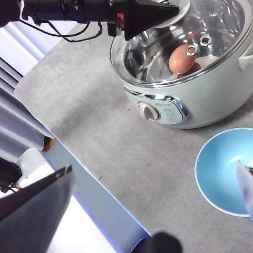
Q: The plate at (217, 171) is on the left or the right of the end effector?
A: Right, judging by the image.
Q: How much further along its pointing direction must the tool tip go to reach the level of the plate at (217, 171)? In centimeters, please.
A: It's 19.0 cm.
